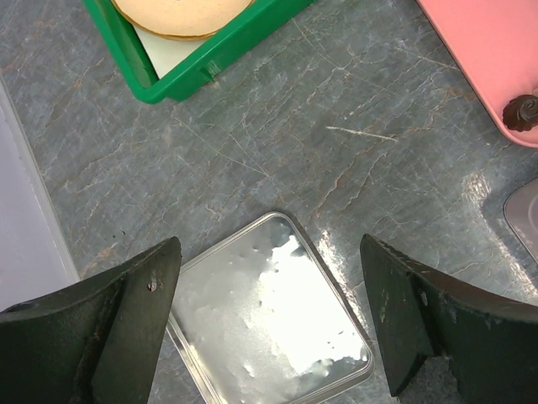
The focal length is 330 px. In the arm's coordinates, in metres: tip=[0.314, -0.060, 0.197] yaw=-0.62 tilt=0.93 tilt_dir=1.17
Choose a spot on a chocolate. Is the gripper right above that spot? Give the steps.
Chocolate: pixel (519, 114)
Going straight down, the gripper lands at: (325, 225)
Error right in the picture ≈ 0.162 m
Error up in the picture ≈ 0.092 m
Picture right, in the arm's axes = (cos(yaw), sin(yaw)) = (cos(-0.62), sin(-0.62)) = (0.814, -0.581)
Picture up, in the arm's axes = (-sin(yaw), cos(yaw)) = (0.581, 0.814)
Move = error right × picture right + error up × picture up = 0.162 × (0.814, -0.581) + 0.092 × (0.581, 0.814) = (0.185, -0.019) m
New position = tip + move = (0.314, -0.060) + (0.185, -0.019) = (0.499, -0.079) m
Distance to move = √(0.185² + (-0.019)²) = 0.186 m
Lined up (within 0.02 m)? 0.186 ≥ 0.02, so no
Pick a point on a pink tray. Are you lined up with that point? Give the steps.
Pink tray: pixel (490, 35)
Going straight down, the gripper lands at: (325, 225)
Error right in the picture ≈ 0.145 m
Error up in the picture ≈ 0.164 m
Picture right, in the arm's axes = (cos(yaw), sin(yaw)) = (cos(-0.62), sin(-0.62)) = (0.814, -0.581)
Picture up, in the arm's axes = (-sin(yaw), cos(yaw)) = (0.581, 0.814)
Move = error right × picture right + error up × picture up = 0.145 × (0.814, -0.581) + 0.164 × (0.581, 0.814) = (0.213, 0.049) m
New position = tip + move = (0.314, -0.060) + (0.213, 0.049) = (0.527, -0.011) m
Distance to move = √(0.213² + 0.049²) = 0.219 m
Lined up (within 0.02 m)? 0.219 ≥ 0.02, so no
